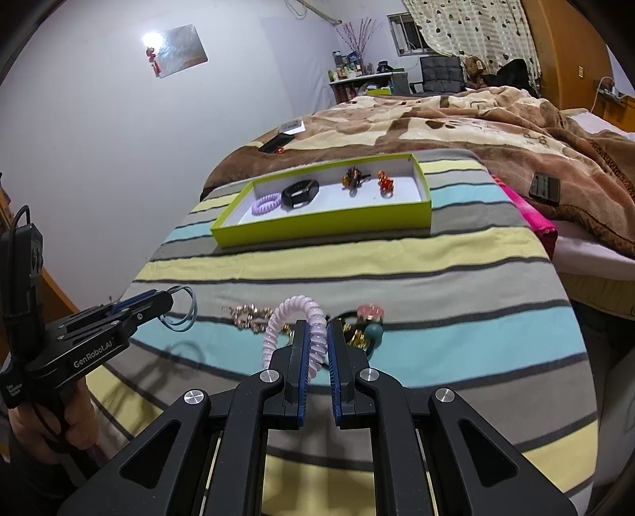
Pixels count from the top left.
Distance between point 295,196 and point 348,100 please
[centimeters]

257.3 cm

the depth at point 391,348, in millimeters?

159 mm

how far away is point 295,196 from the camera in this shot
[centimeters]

33.8 cm

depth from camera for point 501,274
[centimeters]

16.5 cm

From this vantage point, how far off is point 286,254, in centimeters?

27.0 cm

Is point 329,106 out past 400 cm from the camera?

No

